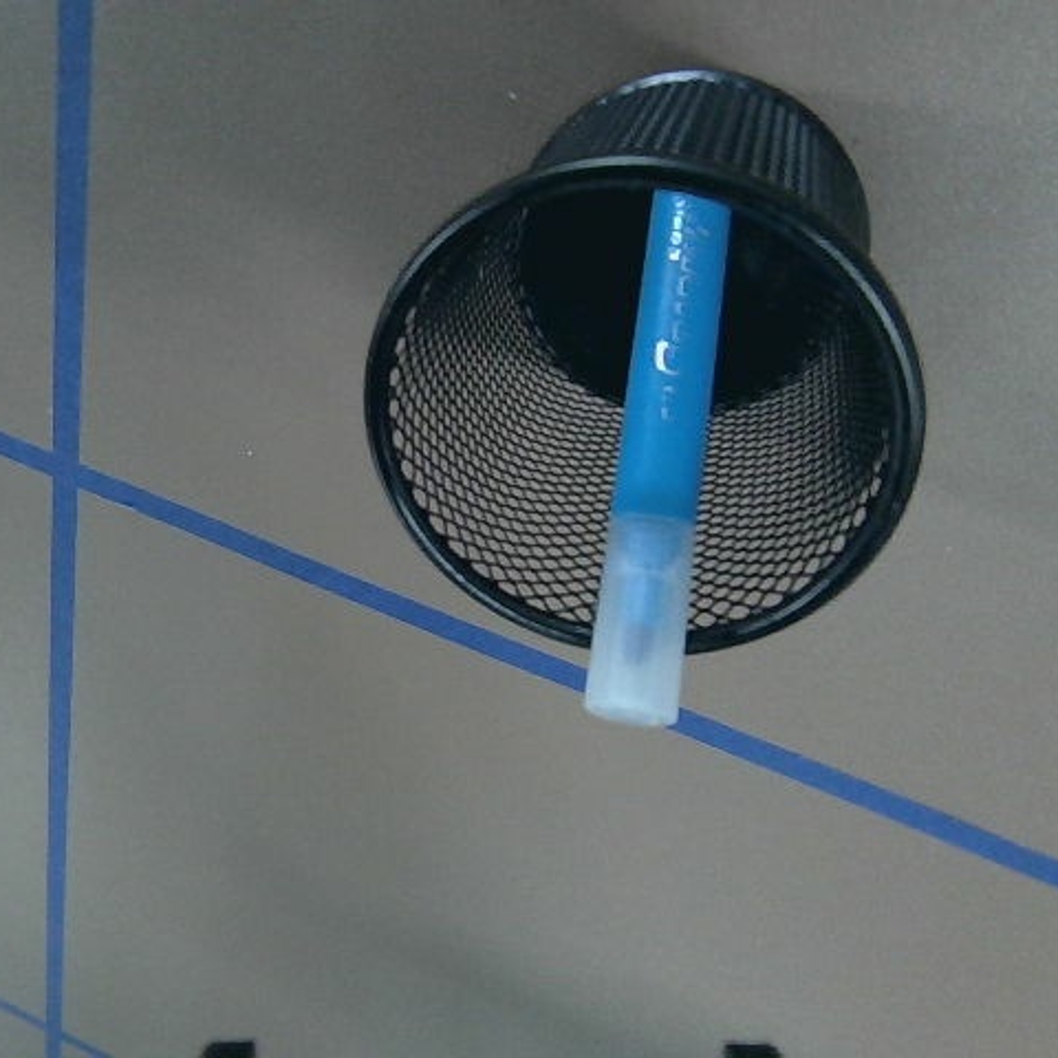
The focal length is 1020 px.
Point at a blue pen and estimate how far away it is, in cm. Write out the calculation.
Pixel: (644, 605)
Opposite edges: (621, 453), (703, 462)
Size in the image = sqrt((703 - 621)^2 + (462 - 453)^2) = 82 px
Physical size: about 1.5 cm
Depth = focal length * physical size / size in the image = 1020 * 1.5 / 82 = 18.7 cm
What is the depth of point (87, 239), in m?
0.30
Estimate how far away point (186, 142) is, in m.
0.27
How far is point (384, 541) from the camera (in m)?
0.32
